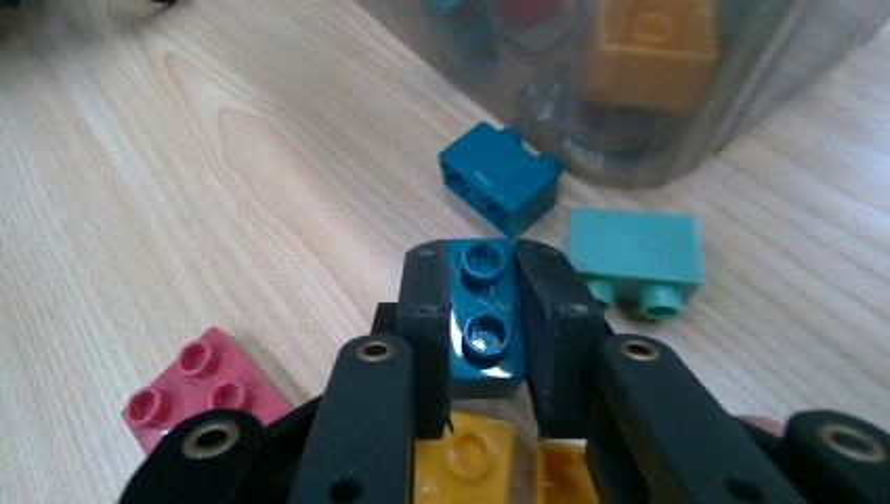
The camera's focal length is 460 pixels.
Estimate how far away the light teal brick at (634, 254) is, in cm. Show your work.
Actual size ≈ 2.4 cm
Endpoints: (631, 306), (637, 214)
Size in the image = √((637 − 631)² + (306 − 214)²) = 92 px
Depth = focal length × actual size / size in the image = 460 × 2.4 / 92 = 12.0 cm
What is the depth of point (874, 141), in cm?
13.3
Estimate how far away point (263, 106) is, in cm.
18.5
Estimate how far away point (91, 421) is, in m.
0.129
